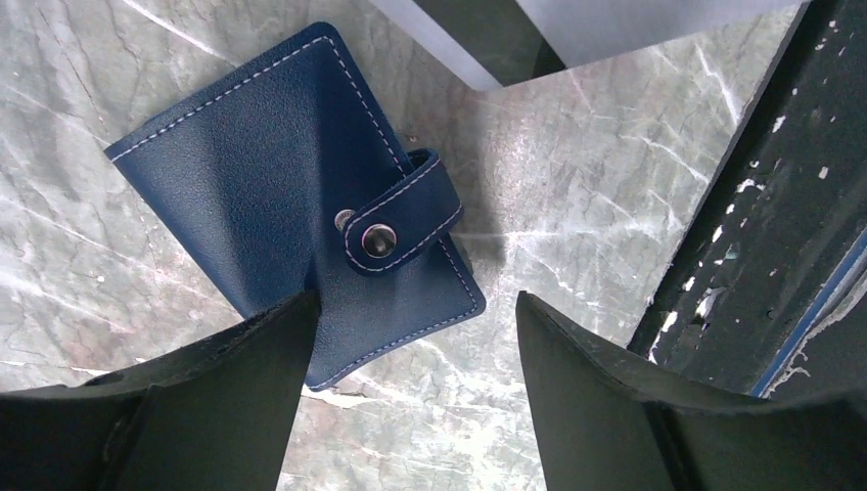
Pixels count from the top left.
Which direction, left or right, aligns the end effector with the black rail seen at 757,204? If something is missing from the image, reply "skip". right
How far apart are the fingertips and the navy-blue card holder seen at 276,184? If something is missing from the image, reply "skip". 5.7 centimeters
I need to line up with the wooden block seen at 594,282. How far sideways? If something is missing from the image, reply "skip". skip
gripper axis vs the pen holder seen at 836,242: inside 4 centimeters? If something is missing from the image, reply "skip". skip
